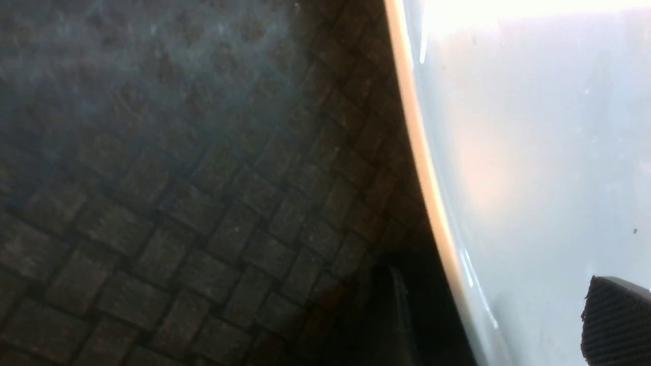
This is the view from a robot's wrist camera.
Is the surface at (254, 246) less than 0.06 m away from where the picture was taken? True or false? False.
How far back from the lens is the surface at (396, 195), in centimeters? 12.6 cm from the camera.
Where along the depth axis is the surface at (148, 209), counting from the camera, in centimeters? 8.8 cm, roughly.
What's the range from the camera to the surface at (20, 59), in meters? 0.077 m from the camera.
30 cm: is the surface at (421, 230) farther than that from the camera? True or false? False.
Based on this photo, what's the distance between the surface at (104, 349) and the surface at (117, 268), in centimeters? I'd say 1.5 cm.
